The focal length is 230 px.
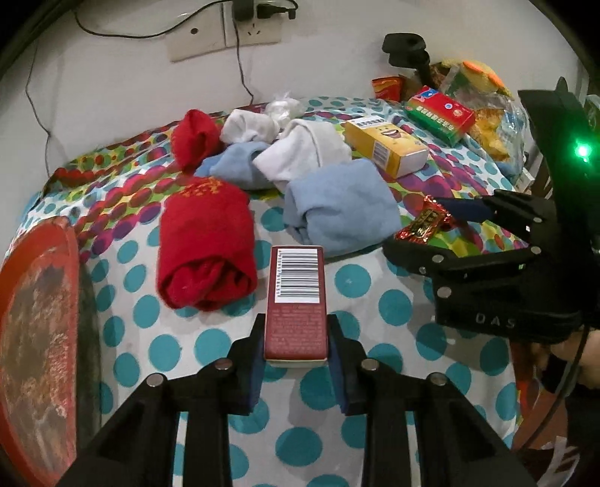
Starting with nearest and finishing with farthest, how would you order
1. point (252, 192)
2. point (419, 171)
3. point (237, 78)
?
point (252, 192)
point (419, 171)
point (237, 78)

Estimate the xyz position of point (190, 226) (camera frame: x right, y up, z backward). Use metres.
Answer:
(-0.056, 0.017, -0.112)

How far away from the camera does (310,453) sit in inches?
3.48

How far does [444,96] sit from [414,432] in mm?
427

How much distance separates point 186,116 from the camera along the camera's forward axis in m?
0.176

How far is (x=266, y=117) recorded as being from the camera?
8.34 inches

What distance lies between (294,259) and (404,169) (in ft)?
0.527

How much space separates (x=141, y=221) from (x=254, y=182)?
0.116 m

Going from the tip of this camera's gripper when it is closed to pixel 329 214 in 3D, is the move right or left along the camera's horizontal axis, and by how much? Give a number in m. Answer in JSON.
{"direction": "right", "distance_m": 0.019}

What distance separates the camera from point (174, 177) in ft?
0.707

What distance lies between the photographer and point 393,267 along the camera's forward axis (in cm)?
15.1

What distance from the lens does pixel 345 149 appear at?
175 mm

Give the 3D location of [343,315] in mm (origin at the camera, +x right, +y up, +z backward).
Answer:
(28, -35, -133)

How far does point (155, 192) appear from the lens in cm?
20.4

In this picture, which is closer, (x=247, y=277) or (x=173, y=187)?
(x=247, y=277)

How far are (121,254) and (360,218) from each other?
19.7 cm

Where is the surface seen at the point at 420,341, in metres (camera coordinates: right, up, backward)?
(0.077, -0.052, -0.121)

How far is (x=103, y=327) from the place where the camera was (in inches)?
4.85

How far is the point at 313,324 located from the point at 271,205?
4.45 inches

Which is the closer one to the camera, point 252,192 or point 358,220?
point 358,220

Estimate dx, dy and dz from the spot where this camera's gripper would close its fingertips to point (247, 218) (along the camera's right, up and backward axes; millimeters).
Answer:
(-30, 60, -11)

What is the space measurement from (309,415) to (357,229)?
113mm

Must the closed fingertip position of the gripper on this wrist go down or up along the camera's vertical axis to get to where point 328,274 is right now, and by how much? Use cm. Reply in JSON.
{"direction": "up", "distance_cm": 2.4}

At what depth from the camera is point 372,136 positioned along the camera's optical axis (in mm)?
201

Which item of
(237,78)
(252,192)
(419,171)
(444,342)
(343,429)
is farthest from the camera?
(237,78)

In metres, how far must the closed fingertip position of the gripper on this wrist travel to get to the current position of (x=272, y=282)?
0.030

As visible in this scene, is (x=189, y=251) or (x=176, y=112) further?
(x=176, y=112)
